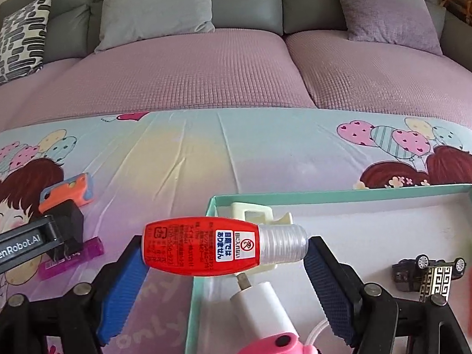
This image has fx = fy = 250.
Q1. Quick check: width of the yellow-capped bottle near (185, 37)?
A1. Can't see any yellow-capped bottle

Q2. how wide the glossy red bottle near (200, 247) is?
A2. 2.5 cm

